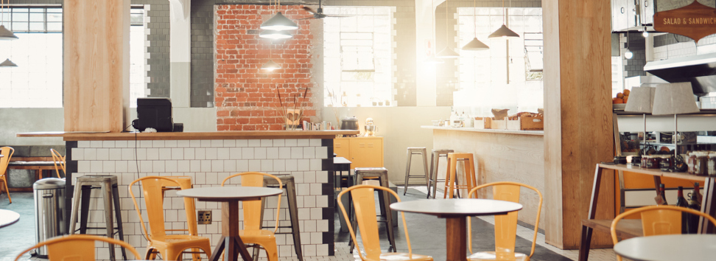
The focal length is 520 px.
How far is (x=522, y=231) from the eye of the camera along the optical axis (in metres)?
5.37

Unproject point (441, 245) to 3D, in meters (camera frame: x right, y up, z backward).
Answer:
(0.76, -1.05, -4.76)

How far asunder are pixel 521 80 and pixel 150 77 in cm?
722

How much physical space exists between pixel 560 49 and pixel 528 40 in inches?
247

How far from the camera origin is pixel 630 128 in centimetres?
456

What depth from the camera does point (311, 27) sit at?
369 inches

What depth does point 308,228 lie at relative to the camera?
4296mm

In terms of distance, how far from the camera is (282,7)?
9498mm

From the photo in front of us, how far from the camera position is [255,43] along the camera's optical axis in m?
9.24

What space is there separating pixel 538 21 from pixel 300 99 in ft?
16.4

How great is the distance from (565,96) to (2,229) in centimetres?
587

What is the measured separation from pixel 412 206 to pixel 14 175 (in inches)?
354

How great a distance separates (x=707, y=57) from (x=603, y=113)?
340cm

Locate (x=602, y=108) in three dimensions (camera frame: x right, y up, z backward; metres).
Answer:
(2.10, 0.19, -4.48)

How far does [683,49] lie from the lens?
9.77 metres

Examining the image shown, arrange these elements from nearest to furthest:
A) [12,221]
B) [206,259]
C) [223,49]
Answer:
[12,221]
[206,259]
[223,49]

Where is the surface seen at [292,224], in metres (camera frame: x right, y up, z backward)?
(-0.52, -0.74, -4.10)

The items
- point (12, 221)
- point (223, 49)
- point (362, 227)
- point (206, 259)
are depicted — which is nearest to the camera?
point (12, 221)

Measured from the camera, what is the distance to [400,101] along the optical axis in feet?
32.9

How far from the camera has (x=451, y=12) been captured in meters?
10.1

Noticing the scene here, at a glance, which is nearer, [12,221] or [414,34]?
[12,221]

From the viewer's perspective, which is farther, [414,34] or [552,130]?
[414,34]
